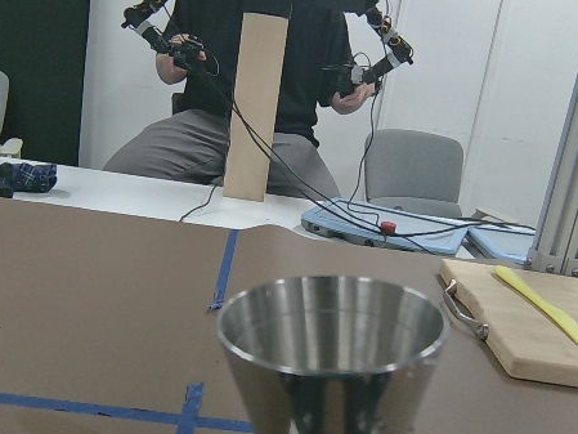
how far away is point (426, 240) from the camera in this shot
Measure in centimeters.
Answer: ~110.2 cm.
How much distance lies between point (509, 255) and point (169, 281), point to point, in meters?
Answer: ~0.741 m.
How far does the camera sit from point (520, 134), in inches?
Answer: ~103.7 in.
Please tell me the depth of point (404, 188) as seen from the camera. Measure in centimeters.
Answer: ~224.4 cm.
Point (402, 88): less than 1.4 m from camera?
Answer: No.
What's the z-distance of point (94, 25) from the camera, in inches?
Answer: ~94.6 in.
